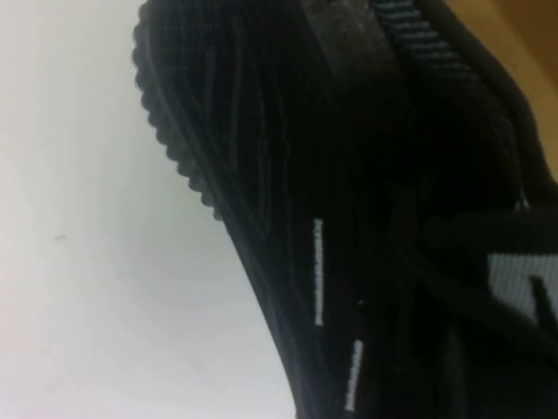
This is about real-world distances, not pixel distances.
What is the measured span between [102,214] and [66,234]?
0.085 ft

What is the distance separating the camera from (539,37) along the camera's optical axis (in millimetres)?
402

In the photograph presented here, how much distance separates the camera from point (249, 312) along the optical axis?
367 mm

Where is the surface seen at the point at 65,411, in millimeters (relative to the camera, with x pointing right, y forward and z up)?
(-127, 344, -120)

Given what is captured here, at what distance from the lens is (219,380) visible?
35.5cm

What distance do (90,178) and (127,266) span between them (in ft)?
0.218

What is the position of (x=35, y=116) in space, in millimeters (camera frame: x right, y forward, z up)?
(-167, 396, 64)

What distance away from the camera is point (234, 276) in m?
0.372

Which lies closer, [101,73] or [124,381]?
[124,381]

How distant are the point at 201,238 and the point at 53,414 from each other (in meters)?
0.136

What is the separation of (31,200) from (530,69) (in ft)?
1.161

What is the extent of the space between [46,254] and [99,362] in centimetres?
7.7

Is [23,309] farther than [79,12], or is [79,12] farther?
[79,12]

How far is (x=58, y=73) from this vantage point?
40.6 cm

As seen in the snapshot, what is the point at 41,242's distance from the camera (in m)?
0.371

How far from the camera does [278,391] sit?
0.355m

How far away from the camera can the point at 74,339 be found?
1.166ft

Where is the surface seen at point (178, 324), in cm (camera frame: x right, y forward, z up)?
(-6.3, 36.2, -7.2)

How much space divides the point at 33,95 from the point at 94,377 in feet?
0.646

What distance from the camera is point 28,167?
38.5 centimetres
